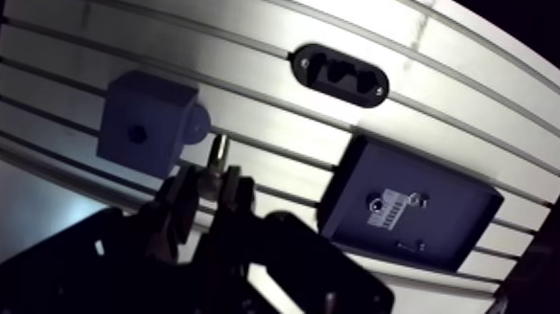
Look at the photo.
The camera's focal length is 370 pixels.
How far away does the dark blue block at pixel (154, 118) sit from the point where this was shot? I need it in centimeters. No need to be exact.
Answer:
I'd estimate 31 centimeters.
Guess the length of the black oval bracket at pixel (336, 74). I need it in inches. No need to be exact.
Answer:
Looks like 4 inches.
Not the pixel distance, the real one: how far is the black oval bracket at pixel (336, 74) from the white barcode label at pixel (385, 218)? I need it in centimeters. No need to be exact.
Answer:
Roughly 19 centimeters in a straight line.
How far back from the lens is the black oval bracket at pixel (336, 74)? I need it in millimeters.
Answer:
335 millimeters, roughly.
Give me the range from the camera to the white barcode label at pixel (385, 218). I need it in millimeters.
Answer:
The camera is 425 millimeters from the white barcode label at pixel (385, 218).
